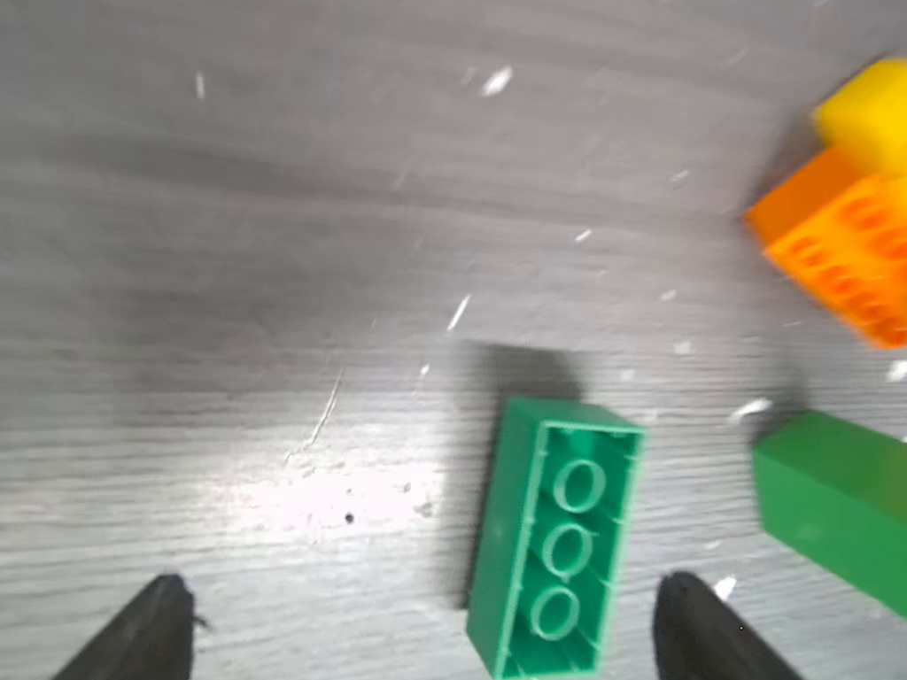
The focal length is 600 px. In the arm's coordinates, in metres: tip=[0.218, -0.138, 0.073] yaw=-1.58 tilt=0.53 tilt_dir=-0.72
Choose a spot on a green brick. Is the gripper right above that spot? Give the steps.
Green brick: at (559, 498)
Spot straight below the gripper: (329, 473)
Gap right in the image ≈ 0.053 m
Gap up in the image ≈ -0.005 m
Image right, in the arm's axes = (cos(yaw), sin(yaw)) = (cos(-1.58), sin(-1.58)) = (-0.009, -1.000)
Image up, in the arm's axes = (-sin(yaw), cos(yaw)) = (1.000, -0.009)
Move = gap right × image right + gap up × image up = 0.053 × (-0.009, -1.000) + (-0.005) × (1.000, -0.009) = (-0.005, -0.053) m
New position = tip + move = (0.218, -0.138) + (-0.005, -0.053) = (0.213, -0.191) m
Distance to move = √((-0.005)² + (-0.053)²) = 0.053 m
Lined up (within 0.02 m)? 0.053 ≥ 0.02, so no
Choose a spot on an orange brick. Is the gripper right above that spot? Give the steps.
Orange brick: at (848, 246)
Spot straight below the gripper: (329, 473)
Gap right in the image ≈ 0.146 m
Gap up in the image ≈ 0.052 m
Image right, in the arm's axes = (cos(yaw), sin(yaw)) = (cos(-1.58), sin(-1.58)) = (-0.009, -1.000)
Image up, in the arm's axes = (-sin(yaw), cos(yaw)) = (1.000, -0.009)
Move = gap right × image right + gap up × image up = 0.146 × (-0.009, -1.000) + 0.052 × (1.000, -0.009) = (0.051, -0.146) m
New position = tip + move = (0.218, -0.138) + (0.051, -0.146) = (0.269, -0.284) m
Distance to move = √(0.051² + (-0.146)²) = 0.155 m
Lined up (within 0.02 m)? 0.155 ≥ 0.02, so no
